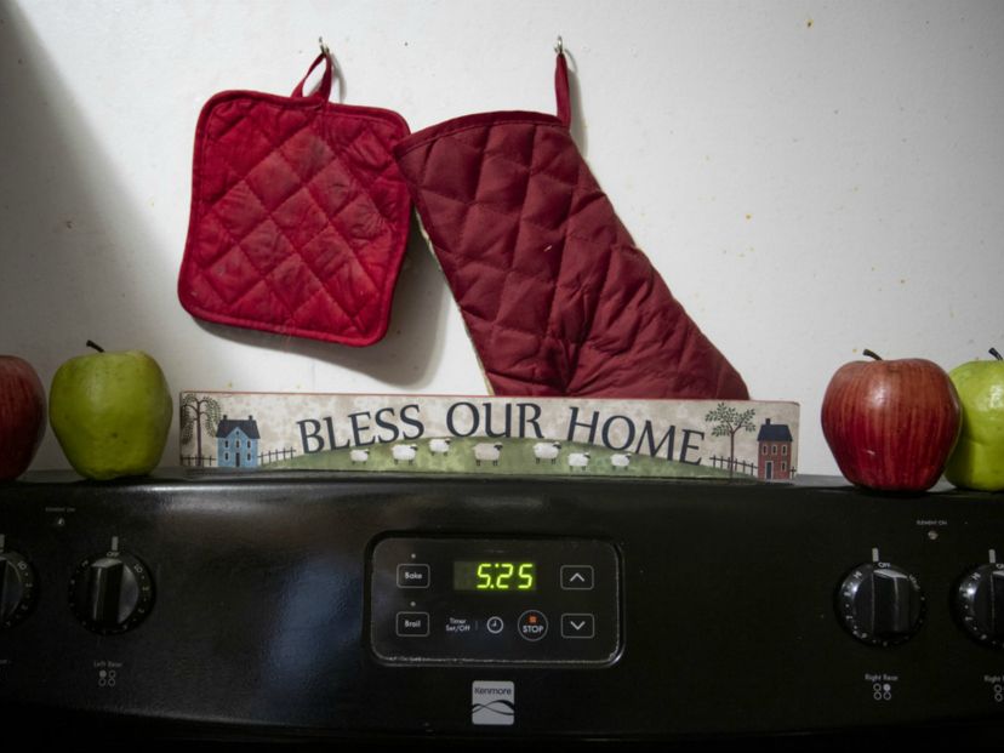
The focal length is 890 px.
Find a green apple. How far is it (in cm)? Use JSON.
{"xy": [112, 412], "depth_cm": 56.9}
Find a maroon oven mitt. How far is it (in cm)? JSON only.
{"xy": [551, 263], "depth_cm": 71.9}
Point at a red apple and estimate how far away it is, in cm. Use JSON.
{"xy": [891, 422], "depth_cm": 54.1}
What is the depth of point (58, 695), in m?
0.50
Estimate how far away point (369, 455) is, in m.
0.57
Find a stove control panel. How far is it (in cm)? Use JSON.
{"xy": [495, 602], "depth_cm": 51.0}
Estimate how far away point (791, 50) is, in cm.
77.2
